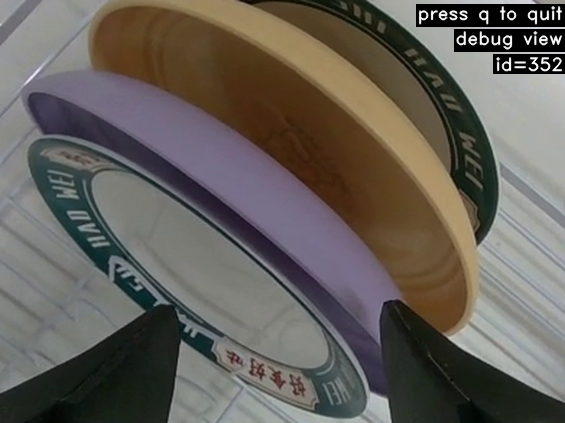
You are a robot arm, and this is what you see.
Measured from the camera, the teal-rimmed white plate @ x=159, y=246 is 28.7cm away.
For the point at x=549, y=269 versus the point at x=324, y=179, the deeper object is the point at x=549, y=269.
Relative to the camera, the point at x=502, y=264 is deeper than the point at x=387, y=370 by 23.7cm.
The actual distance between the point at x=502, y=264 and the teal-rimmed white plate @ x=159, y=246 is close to 22.8cm.
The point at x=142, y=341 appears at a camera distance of 11.5cm.
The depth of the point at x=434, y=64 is 20.1cm.
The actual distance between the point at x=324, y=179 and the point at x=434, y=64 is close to 7.4cm.
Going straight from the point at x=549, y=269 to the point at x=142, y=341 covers 33.9cm.
